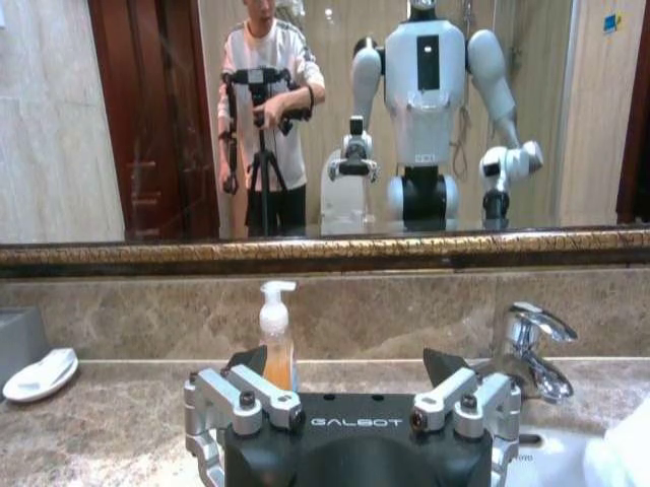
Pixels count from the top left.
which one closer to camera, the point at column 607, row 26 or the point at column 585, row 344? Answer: point at column 585, row 344
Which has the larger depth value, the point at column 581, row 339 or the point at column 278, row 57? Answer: point at column 278, row 57
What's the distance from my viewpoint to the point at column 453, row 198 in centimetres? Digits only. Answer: 113.2
